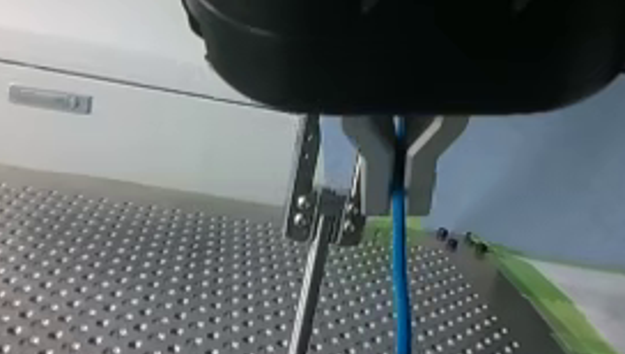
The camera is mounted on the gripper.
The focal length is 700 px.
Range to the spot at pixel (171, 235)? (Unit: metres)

0.546 m

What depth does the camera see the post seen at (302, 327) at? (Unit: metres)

0.278 m

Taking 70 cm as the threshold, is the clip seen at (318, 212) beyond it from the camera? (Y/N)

N

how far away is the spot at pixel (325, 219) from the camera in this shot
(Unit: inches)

10.5 in

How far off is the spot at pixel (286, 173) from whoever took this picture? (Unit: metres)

1.154 m

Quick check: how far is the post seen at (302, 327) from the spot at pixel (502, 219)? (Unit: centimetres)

66.7 cm

